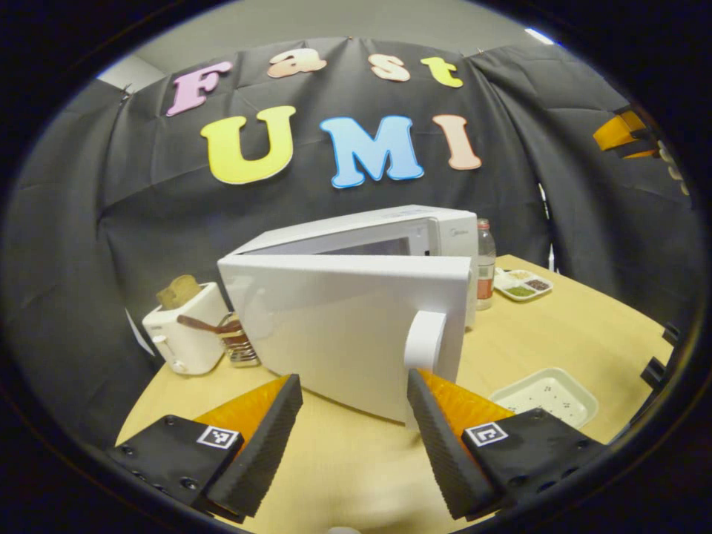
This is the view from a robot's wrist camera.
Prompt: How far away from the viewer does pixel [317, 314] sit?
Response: Roughly 23.3 cm.

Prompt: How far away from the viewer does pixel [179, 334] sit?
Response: Roughly 36.5 cm.

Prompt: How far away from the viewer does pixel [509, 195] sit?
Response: Roughly 88.4 cm.

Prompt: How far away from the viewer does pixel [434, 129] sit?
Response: Roughly 81.2 cm.

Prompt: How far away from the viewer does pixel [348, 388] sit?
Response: Roughly 26.5 cm.

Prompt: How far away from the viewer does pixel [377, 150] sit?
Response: Roughly 79.4 cm.

